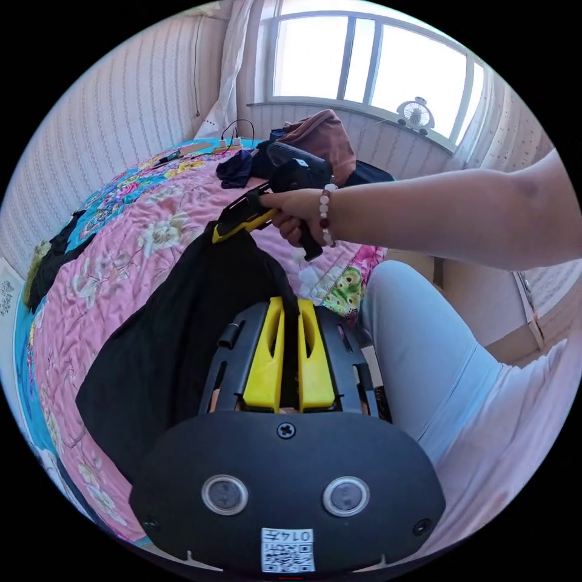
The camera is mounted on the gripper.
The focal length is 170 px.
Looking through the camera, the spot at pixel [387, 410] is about twenty-four centimetres away.
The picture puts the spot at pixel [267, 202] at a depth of twenty centimetres.
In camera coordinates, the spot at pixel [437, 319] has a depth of twenty-two centimetres.
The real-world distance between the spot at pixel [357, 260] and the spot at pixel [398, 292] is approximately eleven centimetres.
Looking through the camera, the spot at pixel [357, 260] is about thirty-six centimetres away.
